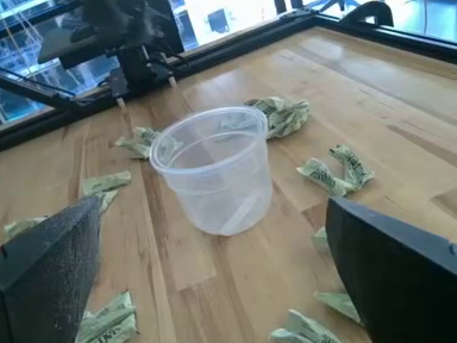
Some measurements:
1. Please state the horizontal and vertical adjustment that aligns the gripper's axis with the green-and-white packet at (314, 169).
The gripper should go 11.5 cm right and 9.8 cm down.
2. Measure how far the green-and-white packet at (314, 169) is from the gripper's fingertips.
Distance is 28.9 cm.
